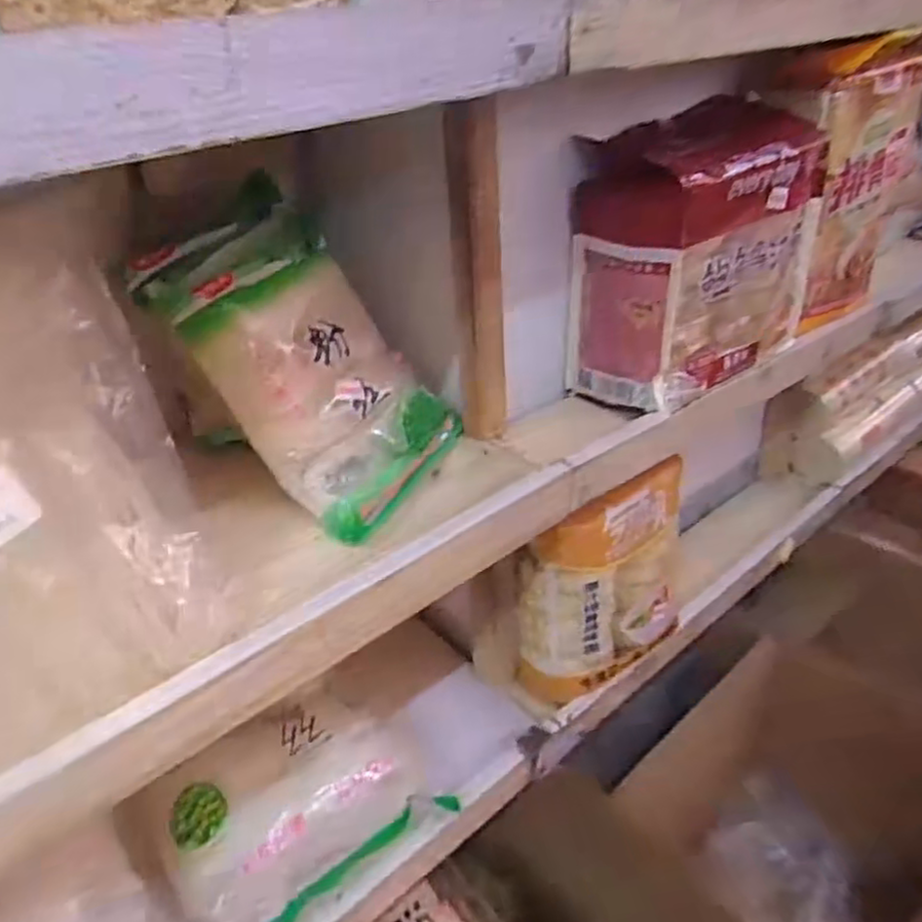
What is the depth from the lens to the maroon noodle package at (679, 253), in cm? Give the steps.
Edges: (694, 105), (694, 400)
Physical size across the line of sight ≈ 24.7 cm
Size in pixels = 400 - 105 = 295 px
Focal length ≈ 690 px
Depth = focal length × physical size / size in pixels = 690 × 24.7 / 295 = 57.8 cm
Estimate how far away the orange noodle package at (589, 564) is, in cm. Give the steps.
Edges: (679, 456), (530, 696)
Physical size across the line of sight ≈ 26.0 cm
Size in pixels = √((679 - 530)² + (696 - 456)²) = 282 px
Depth = focal length × physical size / size in pixels = 690 × 26.0 / 282 = 63.6 cm
